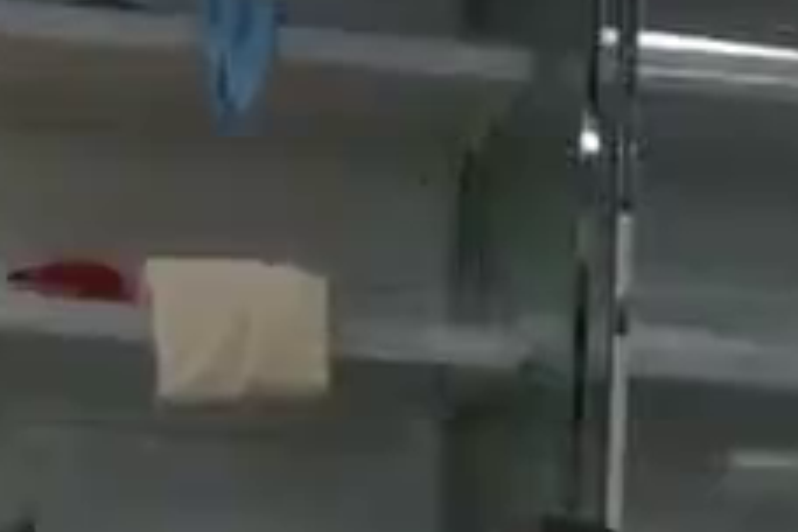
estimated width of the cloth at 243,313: 19 cm.
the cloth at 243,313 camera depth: 128 cm.
